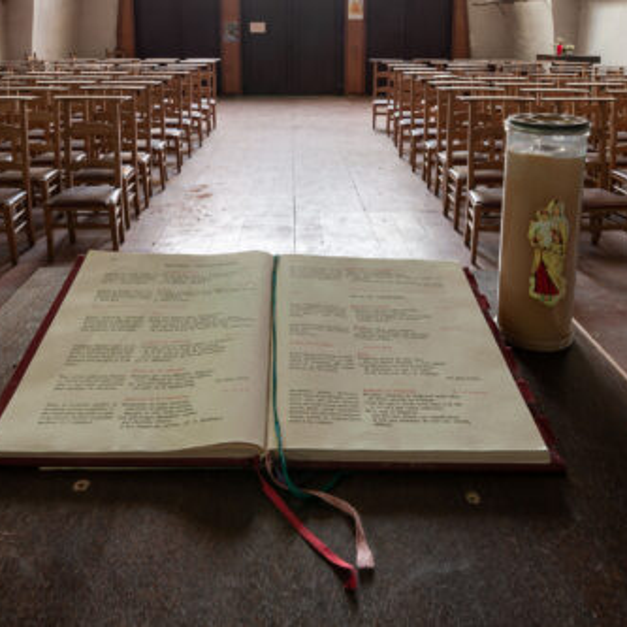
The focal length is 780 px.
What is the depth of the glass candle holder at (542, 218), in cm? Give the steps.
Endpoints: (546, 114), (536, 351)
True size ≈ 31.0 cm
Size in pixels = √((546 - 536)² + (351 - 114)²) = 237 px
Distance = focal length · true size / size in pixels = 780 · 31.0 / 237 = 102.0 cm
